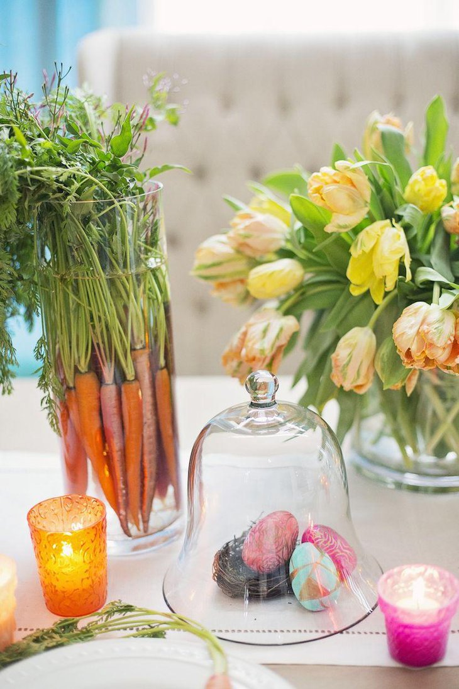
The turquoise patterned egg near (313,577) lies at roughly 90.7 cm from the camera.
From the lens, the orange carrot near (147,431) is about 99.9 cm away.
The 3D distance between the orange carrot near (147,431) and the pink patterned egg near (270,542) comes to 15.0 cm.
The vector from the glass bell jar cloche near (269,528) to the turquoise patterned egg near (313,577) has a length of 5.1 cm.
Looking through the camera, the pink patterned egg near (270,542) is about 92.0 cm away.
